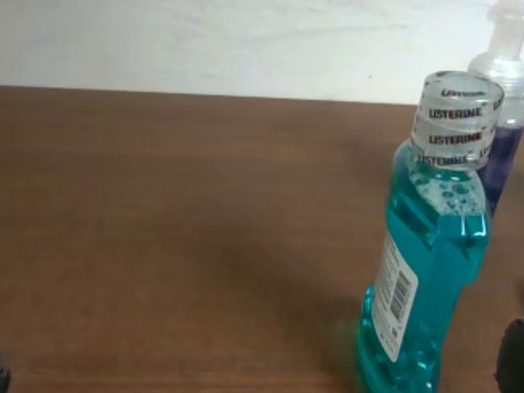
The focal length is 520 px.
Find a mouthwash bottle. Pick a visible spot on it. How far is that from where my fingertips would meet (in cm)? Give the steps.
Where the fingertips would meet: pixel (251, 350), depth: about 9.5 cm
Mouthwash bottle: pixel (439, 226), depth: about 20.3 cm
Ahead = object depth - fingertip depth = 20.3 - 9.5 = 10.8 cm
Right of the fingertips: about 7.2 cm
Down from the fingertips: about -1.0 cm
Total distance = sqrt(ahead^2 + right^2 + down^2) = sqrt(10.8^2 + 7.2^2 + (-1.0)^2) = 13.0 cm
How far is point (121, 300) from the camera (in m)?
0.332
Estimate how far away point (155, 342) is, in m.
0.305
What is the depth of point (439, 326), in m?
0.229
